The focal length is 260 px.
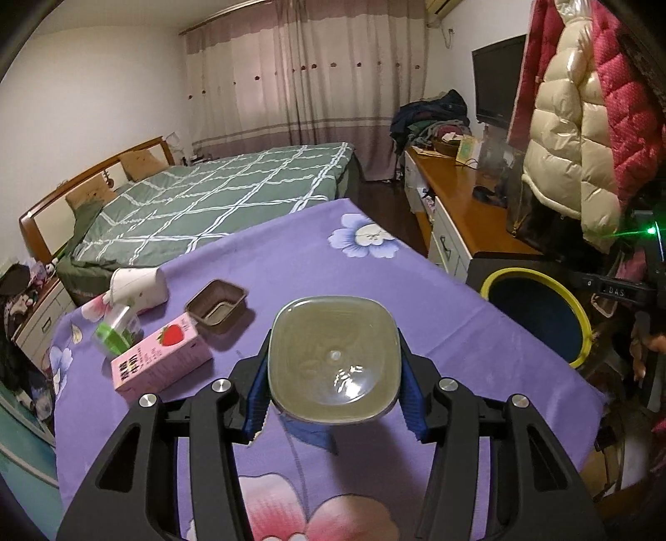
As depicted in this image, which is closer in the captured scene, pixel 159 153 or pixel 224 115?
pixel 159 153

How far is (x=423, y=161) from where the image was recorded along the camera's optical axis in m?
1.51

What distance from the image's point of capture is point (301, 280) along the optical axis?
35.1 cm

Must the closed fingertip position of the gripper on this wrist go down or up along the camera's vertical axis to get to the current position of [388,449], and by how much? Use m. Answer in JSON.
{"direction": "down", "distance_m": 0.109}

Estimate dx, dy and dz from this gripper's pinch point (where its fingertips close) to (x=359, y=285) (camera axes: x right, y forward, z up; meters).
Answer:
(0.037, 0.204, 0.020)

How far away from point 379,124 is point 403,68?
789 mm

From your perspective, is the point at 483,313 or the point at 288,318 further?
the point at 483,313

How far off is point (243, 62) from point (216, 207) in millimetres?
2489

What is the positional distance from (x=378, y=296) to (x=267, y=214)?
744mm

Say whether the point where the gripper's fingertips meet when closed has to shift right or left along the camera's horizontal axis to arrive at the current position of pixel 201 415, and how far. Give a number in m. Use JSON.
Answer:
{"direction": "left", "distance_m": 0.037}

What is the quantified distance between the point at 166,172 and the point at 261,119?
52.56 inches

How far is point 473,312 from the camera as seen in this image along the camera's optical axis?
0.906 ft

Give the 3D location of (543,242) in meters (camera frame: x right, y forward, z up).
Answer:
(0.692, 0.617, 0.103)

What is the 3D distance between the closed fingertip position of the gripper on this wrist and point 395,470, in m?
0.13

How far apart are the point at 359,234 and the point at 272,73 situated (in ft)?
9.85

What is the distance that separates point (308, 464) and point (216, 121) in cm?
353.8

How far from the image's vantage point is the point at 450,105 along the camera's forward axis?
5.772 ft

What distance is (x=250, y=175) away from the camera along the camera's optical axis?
151.6 cm

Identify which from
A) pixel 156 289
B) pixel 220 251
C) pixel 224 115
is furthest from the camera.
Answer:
pixel 224 115

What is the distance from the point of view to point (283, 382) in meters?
0.08

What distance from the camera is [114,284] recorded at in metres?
0.28

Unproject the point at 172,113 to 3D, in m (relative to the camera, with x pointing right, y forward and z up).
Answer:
(-1.959, 2.258, 1.982)

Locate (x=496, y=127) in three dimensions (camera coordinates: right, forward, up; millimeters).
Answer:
(1113, 1240, 984)

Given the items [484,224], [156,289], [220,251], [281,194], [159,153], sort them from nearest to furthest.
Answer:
[156,289] < [220,251] < [484,224] < [281,194] < [159,153]

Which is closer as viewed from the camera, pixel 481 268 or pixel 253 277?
pixel 253 277

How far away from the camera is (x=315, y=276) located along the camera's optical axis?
35.7 cm

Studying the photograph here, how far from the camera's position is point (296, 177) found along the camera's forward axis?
1282 mm
